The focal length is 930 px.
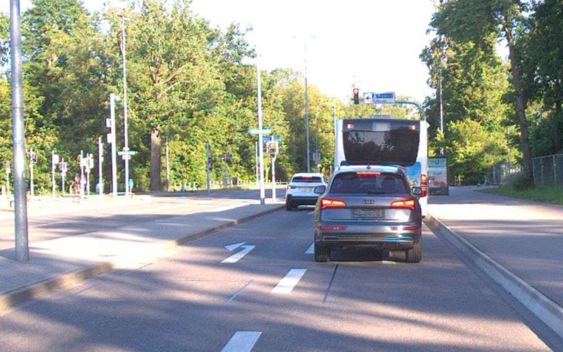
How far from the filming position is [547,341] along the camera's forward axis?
853 cm

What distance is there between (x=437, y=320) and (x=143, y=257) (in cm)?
848

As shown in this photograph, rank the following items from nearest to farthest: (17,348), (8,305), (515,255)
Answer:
(17,348), (8,305), (515,255)

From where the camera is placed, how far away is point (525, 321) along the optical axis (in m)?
9.68

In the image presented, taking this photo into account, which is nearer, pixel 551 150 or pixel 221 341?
pixel 221 341

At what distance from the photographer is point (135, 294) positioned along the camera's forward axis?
12.3 meters

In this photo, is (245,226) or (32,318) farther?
(245,226)

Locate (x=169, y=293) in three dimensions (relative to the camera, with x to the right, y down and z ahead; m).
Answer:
(-1.44, 1.45, 12.31)

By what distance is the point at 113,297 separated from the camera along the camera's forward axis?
12.0m

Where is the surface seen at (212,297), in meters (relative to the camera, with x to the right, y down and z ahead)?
(-0.85, 1.44, 11.76)

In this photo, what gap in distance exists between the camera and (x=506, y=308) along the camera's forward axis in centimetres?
1063

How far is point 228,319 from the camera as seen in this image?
396 inches

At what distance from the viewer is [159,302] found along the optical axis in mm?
11314

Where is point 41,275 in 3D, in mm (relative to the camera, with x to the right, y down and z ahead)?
(-3267, 1303, 13254)

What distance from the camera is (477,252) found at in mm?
16811

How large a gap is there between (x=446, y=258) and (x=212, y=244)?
583 cm

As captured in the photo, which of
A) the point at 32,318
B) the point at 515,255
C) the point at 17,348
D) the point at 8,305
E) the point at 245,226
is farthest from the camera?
the point at 245,226

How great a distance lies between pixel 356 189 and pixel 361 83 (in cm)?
3529

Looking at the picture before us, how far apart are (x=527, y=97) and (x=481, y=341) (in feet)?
192

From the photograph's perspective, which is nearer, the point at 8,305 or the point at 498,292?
the point at 8,305

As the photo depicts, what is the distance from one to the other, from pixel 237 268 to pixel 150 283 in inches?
90.8

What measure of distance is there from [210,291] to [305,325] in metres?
2.95

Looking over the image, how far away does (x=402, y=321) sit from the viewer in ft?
32.1
